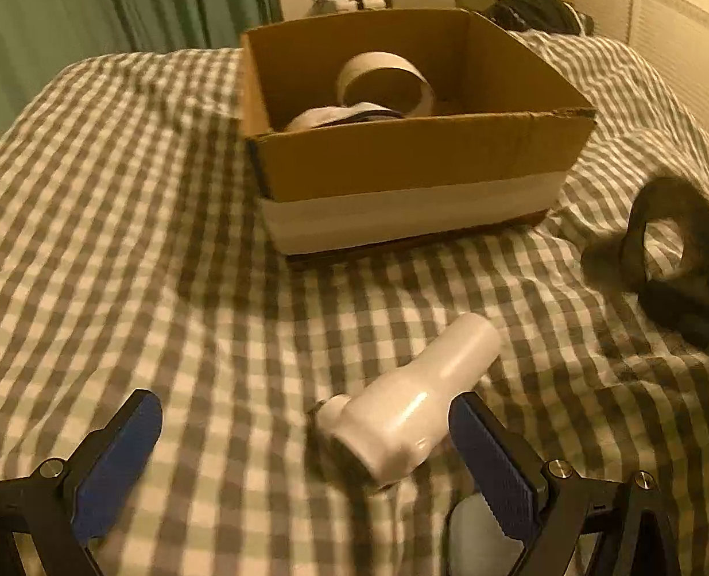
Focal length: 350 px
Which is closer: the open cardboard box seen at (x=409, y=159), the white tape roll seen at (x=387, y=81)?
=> It looks like the open cardboard box is nearer.
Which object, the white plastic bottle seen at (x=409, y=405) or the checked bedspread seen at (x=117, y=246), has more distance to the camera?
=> That's the checked bedspread.
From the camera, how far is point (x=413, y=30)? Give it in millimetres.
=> About 267 millimeters from the camera.
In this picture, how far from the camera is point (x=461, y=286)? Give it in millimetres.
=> Point (x=461, y=286) sits about 220 millimeters away.
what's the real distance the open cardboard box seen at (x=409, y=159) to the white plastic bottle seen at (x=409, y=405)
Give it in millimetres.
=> Roughly 119 millimeters in a straight line.
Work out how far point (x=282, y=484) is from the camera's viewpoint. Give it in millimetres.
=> Looks like 128 millimeters.
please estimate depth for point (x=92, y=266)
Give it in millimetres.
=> Depth: 176 millimeters.
